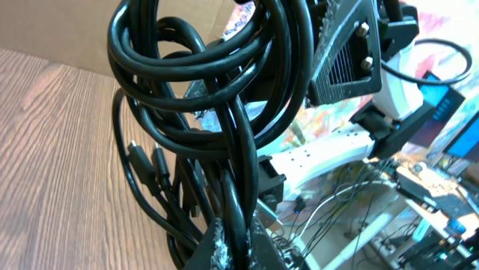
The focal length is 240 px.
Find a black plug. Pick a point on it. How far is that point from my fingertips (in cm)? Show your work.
Where the fingertips would meet: at (237, 221), depth ≈ 9.5 cm
Black plug: at (144, 169), depth ≈ 15.4 cm
Forward = object depth − fingertip depth = 15.4 − 9.5 = 5.9 cm
Right of the fingertips ≈ -6.0 cm
Down from the fingertips ≈ -1.2 cm
Total distance = √(forward² + right² + down²) = √(5.9² + (-6.0)² + (-1.2)²) = 8.5 cm
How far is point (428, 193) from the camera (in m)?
1.23
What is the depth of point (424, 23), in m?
1.15
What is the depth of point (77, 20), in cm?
64.8
